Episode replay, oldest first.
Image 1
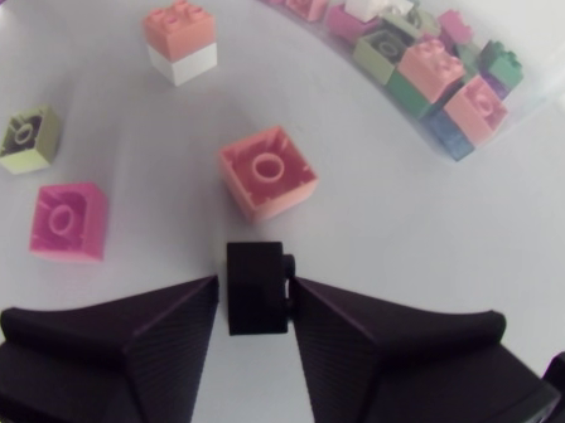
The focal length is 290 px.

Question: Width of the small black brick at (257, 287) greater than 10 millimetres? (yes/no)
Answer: Yes.

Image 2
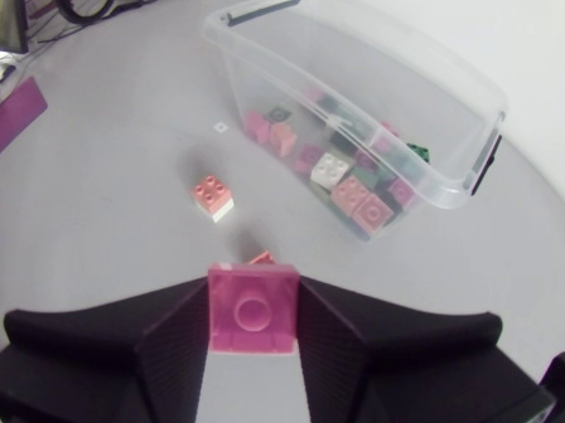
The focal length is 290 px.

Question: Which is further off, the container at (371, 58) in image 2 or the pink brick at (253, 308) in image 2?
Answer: The container.

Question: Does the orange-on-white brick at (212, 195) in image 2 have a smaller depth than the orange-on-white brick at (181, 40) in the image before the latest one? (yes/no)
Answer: No.

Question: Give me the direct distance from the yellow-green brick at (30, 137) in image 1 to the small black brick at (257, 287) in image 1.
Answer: About 140 millimetres.

